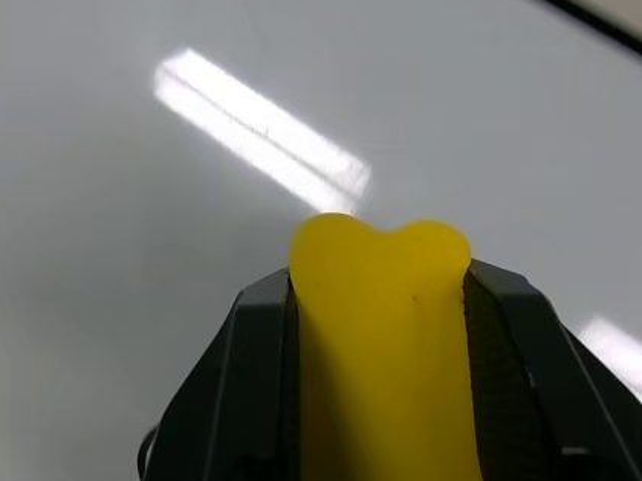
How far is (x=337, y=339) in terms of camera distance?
91 millimetres

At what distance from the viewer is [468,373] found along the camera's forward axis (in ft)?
0.295

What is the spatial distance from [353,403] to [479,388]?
0.059 feet

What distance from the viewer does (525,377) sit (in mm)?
69

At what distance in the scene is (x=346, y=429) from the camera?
0.282ft

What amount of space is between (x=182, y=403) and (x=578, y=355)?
4.7 cm

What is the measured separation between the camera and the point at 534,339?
0.073 m

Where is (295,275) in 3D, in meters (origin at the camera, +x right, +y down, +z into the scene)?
(-0.004, 0.006, 0.095)

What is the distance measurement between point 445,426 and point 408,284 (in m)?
0.022

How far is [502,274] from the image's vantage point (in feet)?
0.311

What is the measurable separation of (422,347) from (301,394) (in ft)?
0.064

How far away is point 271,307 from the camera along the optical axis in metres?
0.081

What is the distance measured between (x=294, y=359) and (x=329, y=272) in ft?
0.063

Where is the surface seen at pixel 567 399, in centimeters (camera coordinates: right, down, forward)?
(2.7, 1.8, 6.7)

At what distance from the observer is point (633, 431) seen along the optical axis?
66 mm

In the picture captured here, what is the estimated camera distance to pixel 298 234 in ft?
0.324

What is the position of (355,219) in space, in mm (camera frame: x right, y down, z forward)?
(6, -4, 100)
